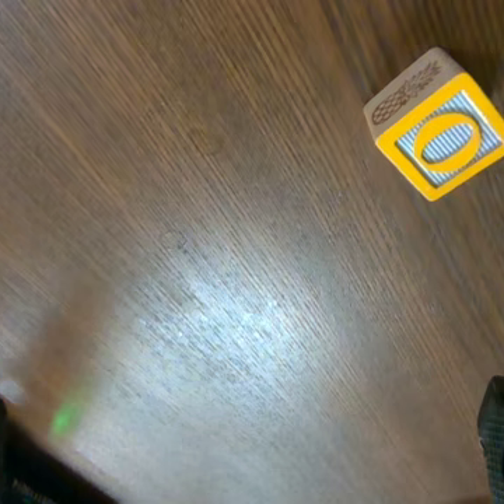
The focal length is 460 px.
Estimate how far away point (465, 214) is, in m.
0.180
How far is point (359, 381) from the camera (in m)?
0.249
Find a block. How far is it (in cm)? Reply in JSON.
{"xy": [440, 130], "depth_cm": 13.2}
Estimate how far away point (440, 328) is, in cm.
21.8
